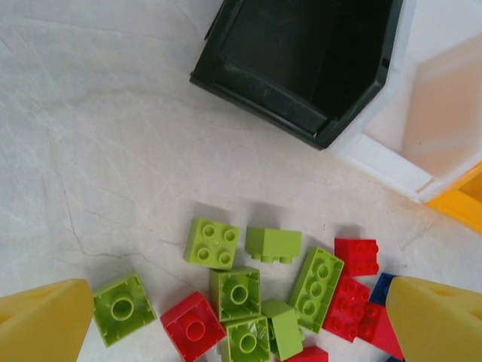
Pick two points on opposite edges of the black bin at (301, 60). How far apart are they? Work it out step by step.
True span: about 13.8 cm
Edges: (205, 41), (397, 81)
Apparent span = sqrt((397 - 205)^2 + (81 - 41)^2) = 196 px
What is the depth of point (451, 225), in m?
0.336
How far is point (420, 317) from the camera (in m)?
0.078
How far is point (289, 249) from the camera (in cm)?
21.6
